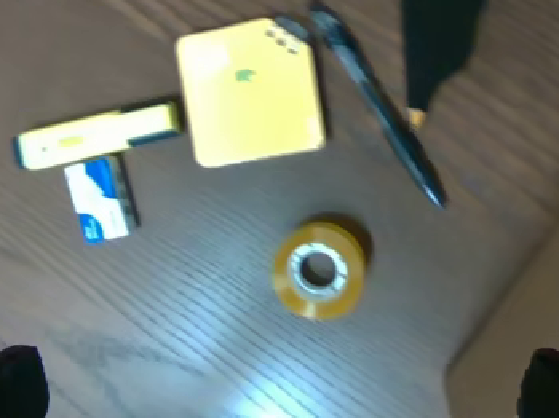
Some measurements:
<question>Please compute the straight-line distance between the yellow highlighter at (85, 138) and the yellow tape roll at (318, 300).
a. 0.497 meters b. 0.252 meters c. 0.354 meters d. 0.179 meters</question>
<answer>d. 0.179 meters</answer>
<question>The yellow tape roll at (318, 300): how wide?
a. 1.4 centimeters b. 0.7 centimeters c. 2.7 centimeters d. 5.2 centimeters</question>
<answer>d. 5.2 centimeters</answer>
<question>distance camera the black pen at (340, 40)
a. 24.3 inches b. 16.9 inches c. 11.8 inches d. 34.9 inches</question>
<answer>c. 11.8 inches</answer>
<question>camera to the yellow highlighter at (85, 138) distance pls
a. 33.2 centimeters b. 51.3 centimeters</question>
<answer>a. 33.2 centimeters</answer>
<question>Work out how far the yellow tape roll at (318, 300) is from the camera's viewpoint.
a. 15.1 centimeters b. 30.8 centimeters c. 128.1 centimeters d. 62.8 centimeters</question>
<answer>b. 30.8 centimeters</answer>
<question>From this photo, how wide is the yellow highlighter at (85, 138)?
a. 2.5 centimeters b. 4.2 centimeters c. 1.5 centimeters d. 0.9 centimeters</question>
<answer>a. 2.5 centimeters</answer>
